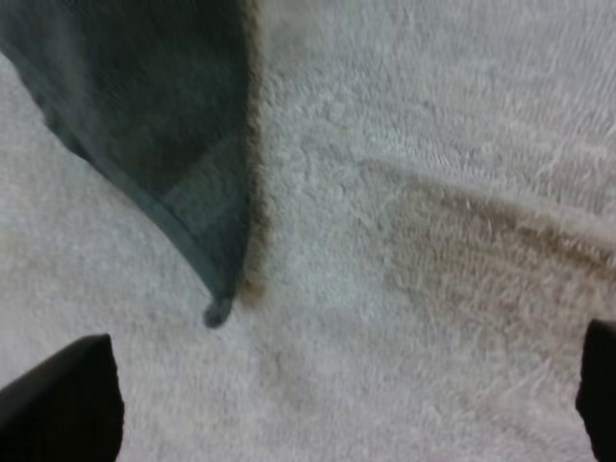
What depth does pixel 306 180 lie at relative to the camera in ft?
0.84

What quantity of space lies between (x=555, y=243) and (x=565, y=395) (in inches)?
2.19

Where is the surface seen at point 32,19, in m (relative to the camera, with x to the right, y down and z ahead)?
(-0.129, -0.101, 0.270)

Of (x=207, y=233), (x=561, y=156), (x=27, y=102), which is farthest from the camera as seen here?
(x=27, y=102)

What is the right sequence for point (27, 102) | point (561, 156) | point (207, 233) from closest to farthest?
point (561, 156) → point (207, 233) → point (27, 102)

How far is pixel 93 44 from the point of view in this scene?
0.848 feet

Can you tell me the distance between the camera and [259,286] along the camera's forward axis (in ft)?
0.88

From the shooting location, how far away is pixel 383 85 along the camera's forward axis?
0.24 m

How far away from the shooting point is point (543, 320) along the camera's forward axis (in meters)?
0.22

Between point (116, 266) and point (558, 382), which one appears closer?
point (558, 382)

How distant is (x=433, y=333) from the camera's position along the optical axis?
0.24 m

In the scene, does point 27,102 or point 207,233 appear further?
point 27,102

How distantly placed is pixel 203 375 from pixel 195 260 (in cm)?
6.1

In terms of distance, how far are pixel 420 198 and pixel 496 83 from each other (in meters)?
0.05

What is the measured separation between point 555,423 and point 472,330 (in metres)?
0.04

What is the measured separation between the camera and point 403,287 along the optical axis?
0.788 feet

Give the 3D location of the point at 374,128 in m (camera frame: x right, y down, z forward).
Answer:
(0.025, -0.046, 0.243)

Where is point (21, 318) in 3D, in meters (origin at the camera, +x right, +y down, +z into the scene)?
(-0.167, 0.045, 0.337)

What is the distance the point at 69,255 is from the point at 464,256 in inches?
8.27

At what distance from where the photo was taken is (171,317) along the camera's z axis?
0.29 meters

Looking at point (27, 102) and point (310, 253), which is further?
point (27, 102)

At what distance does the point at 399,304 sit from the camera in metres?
0.24

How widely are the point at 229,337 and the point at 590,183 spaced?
6.60 inches
